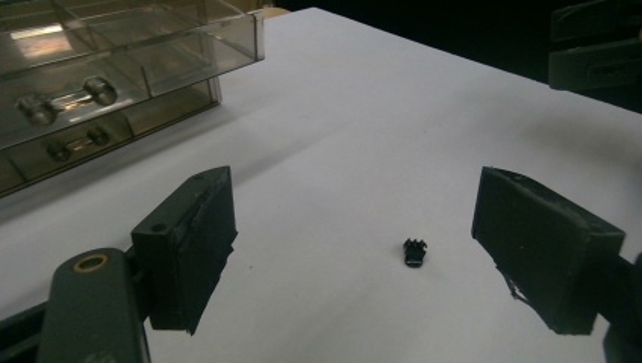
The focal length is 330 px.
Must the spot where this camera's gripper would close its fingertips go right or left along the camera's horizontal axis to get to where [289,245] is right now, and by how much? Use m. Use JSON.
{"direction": "left", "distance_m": 0.028}

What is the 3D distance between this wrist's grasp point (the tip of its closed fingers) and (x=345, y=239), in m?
0.090

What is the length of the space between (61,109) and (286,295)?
0.435 ft

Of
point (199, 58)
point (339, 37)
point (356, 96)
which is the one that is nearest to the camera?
point (199, 58)

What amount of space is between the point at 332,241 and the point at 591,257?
5.52 inches

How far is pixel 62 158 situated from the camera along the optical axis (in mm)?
221

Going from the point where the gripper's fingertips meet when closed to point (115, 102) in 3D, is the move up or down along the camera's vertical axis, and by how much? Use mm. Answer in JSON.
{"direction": "up", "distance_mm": 41}

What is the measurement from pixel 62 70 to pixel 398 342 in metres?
0.191

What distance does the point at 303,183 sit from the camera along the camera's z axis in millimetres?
230

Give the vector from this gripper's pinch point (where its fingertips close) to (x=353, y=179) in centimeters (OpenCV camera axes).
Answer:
(1.3, -0.4, 12.4)

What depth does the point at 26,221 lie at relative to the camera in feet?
0.639

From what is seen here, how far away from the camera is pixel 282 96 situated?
321mm

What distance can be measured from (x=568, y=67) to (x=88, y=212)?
0.303 meters

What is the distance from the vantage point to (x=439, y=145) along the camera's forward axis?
271 millimetres

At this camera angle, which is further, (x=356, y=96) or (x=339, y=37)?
(x=339, y=37)

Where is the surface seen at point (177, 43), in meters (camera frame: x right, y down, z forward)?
(-0.074, -0.072, 0.169)

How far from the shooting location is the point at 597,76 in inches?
7.39

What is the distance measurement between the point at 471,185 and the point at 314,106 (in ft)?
0.507

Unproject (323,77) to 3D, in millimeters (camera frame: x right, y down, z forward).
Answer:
(2, -112, 355)

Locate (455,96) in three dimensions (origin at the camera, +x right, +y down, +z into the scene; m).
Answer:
(0.138, -0.088, 0.337)

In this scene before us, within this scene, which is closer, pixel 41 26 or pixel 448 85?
pixel 41 26

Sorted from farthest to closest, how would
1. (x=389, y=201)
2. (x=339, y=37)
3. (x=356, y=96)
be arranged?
1. (x=339, y=37)
2. (x=356, y=96)
3. (x=389, y=201)

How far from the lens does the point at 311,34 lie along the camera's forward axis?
0.451 meters

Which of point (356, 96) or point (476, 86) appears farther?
point (476, 86)

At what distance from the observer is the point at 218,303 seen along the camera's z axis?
163mm

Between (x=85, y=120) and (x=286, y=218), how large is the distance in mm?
116

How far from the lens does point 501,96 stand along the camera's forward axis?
34.2cm
